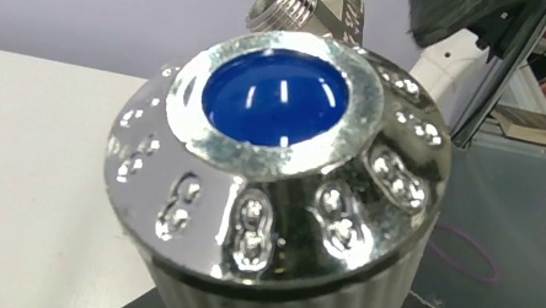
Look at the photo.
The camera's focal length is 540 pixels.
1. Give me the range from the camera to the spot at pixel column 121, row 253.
The camera is 623 mm from the spot at pixel column 121, row 253.
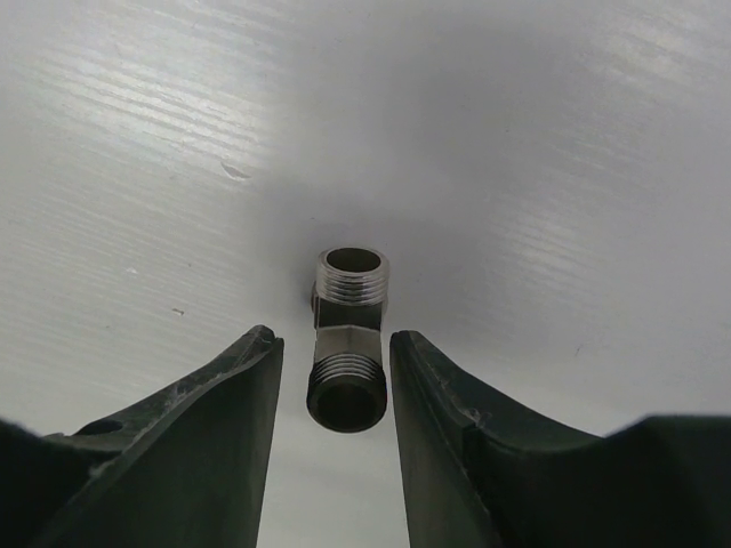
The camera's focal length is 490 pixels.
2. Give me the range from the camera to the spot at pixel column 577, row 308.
The camera is 172 mm from the spot at pixel column 577, row 308.
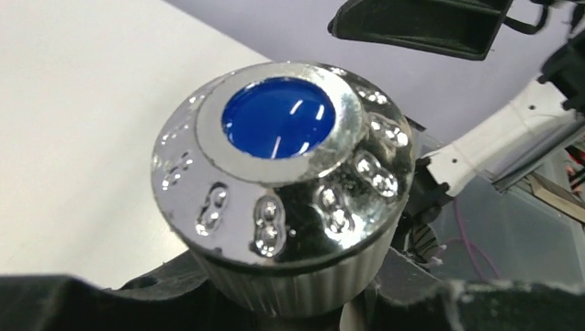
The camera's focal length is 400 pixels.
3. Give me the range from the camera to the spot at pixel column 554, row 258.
The camera is 801 mm from the spot at pixel column 554, row 258.
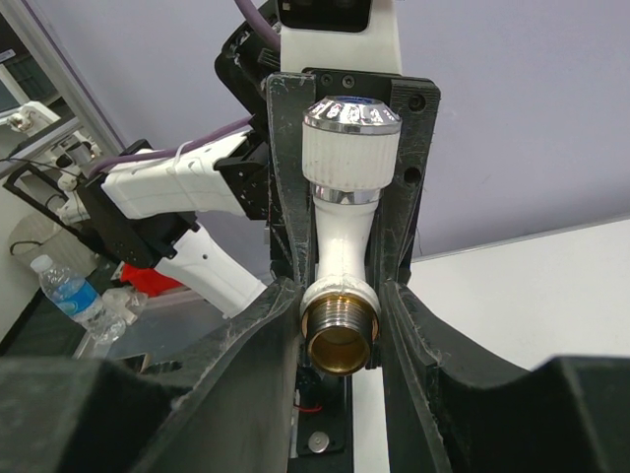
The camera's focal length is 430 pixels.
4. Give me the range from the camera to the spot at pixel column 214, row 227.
The camera is 874 mm from the spot at pixel column 214, row 227.
